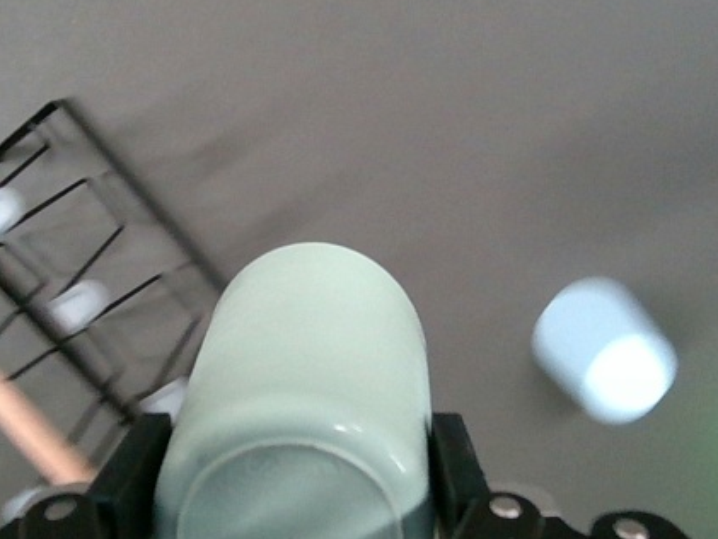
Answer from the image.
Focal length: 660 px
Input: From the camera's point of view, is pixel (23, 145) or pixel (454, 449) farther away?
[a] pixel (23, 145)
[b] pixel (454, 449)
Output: a
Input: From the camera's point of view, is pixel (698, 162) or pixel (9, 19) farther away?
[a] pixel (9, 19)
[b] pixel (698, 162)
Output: b
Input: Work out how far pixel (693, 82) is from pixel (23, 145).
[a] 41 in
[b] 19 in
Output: b
